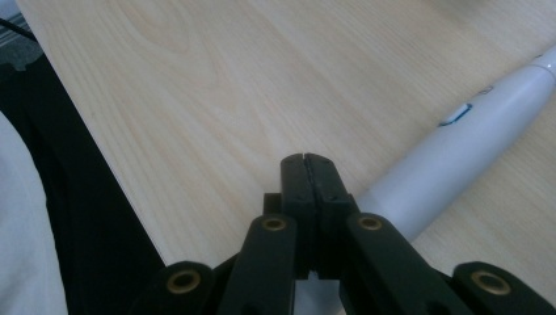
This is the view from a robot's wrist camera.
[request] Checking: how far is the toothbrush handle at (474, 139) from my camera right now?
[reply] about 11.8 cm
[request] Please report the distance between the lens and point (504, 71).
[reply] about 14.1 cm
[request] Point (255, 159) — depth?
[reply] about 13.3 cm
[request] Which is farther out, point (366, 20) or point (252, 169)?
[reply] point (366, 20)
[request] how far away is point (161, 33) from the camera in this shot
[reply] about 16.1 cm
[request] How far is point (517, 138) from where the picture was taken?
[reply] about 12.7 cm
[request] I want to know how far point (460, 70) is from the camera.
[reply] about 14.3 cm
